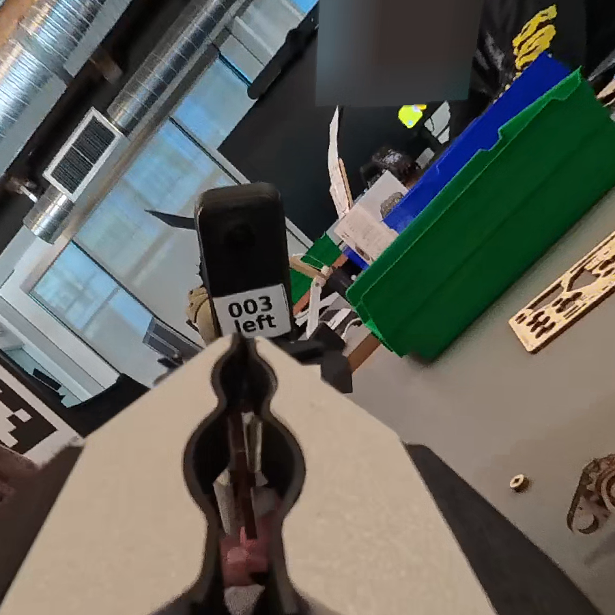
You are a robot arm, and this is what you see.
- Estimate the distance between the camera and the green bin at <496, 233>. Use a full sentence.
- Relative to the camera, the green bin at <496, 233> sits at a depth of 57.5 centimeters.
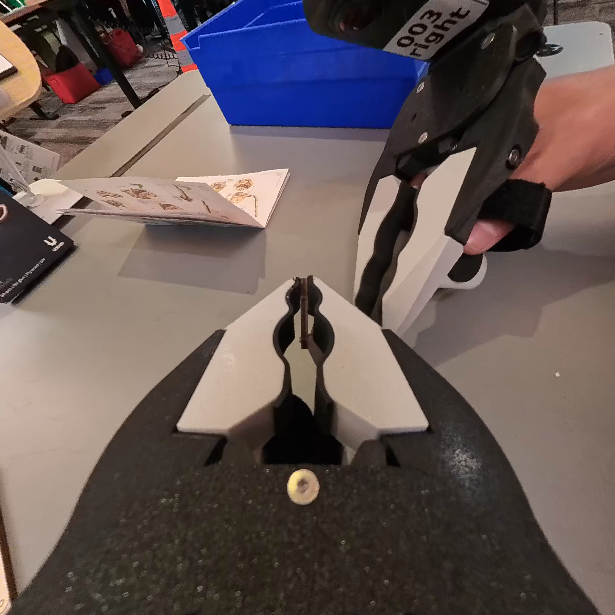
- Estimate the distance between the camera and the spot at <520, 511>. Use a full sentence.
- Relative to the camera, the spot at <520, 511> sits at a depth of 5.0 centimeters.
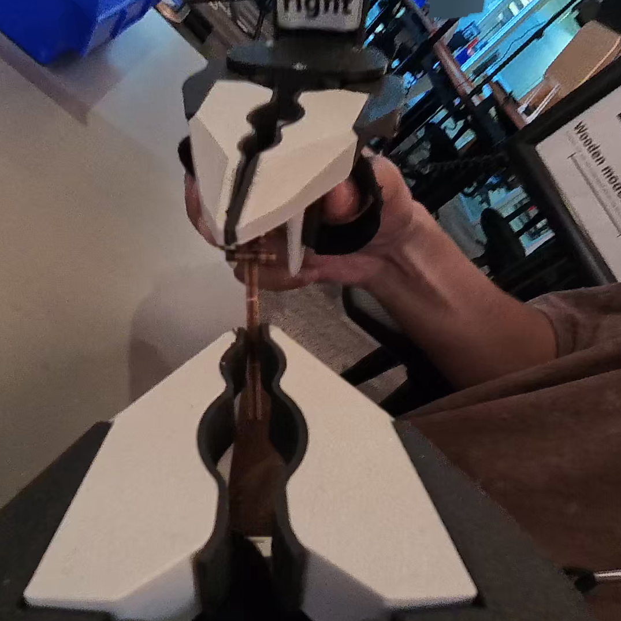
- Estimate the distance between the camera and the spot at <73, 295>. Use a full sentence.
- Relative to the camera, the spot at <73, 295> sits at a depth of 23.3 centimeters.
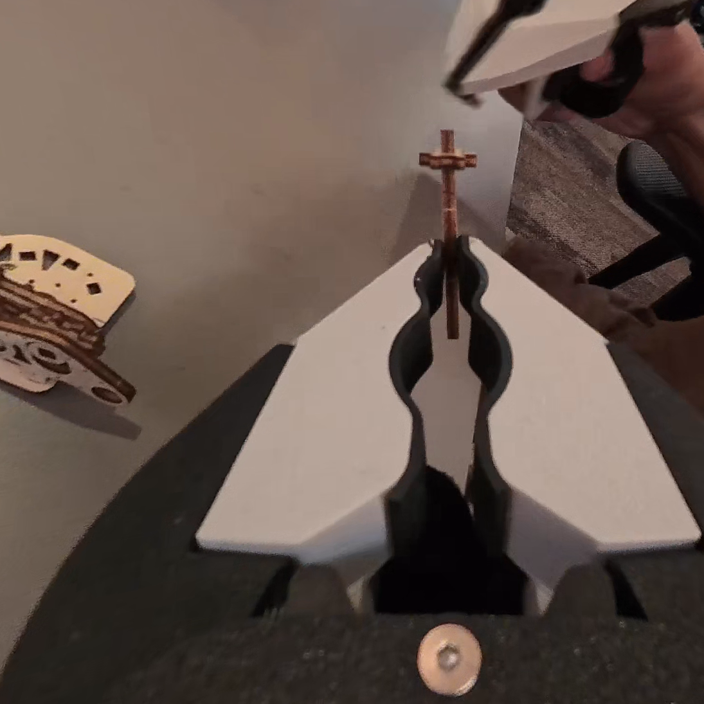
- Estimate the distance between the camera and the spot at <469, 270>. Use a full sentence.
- Relative to the camera, the spot at <469, 270> sits at a depth of 11.7 centimeters.
